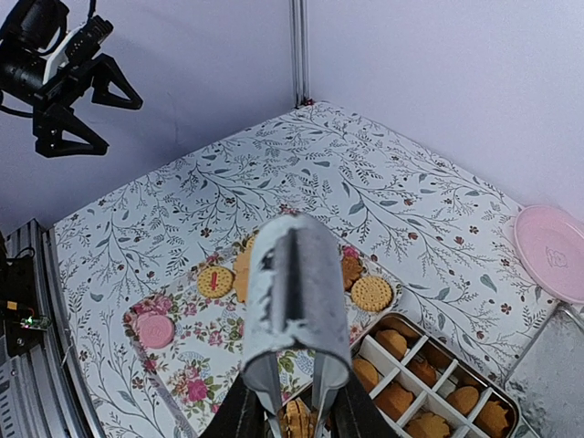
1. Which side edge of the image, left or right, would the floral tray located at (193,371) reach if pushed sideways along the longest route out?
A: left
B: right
B
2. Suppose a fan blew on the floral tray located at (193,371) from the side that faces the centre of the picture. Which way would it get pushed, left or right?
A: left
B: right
A
